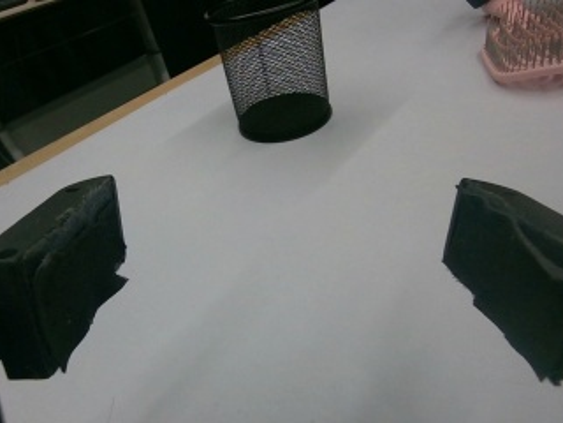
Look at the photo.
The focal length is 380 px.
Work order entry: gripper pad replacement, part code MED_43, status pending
1. distance camera the brush @ <548, 41>
Measure in inches.
That's 12.3 inches.
2. how far is it the brush @ <548, 41> to the cup @ <278, 71>
Measure in inches.
My estimate is 8.5 inches.
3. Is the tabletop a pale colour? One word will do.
Yes
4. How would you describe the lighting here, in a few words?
Dim, with soft shadows
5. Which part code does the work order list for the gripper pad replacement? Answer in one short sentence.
The part code listed is MED_43.
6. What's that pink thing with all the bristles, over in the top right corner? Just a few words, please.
A pink hairbrush
